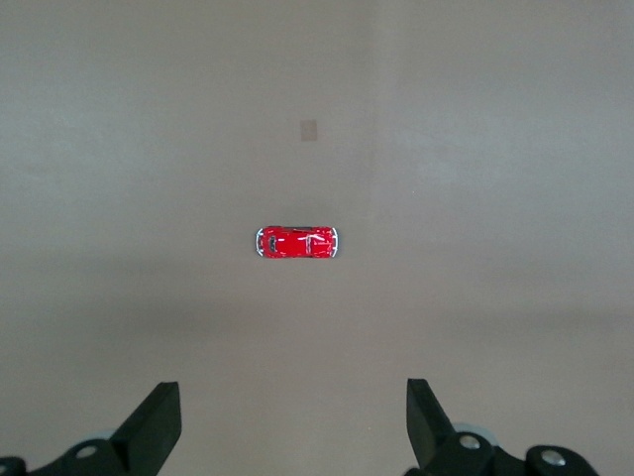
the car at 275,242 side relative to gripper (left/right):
left
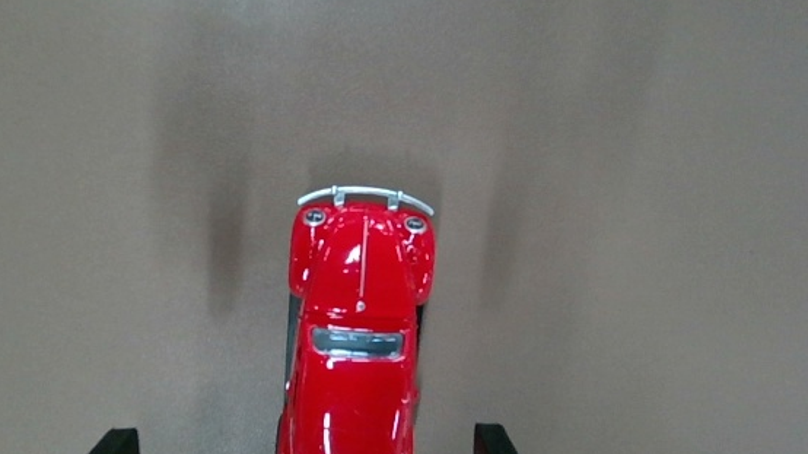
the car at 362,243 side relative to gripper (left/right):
right
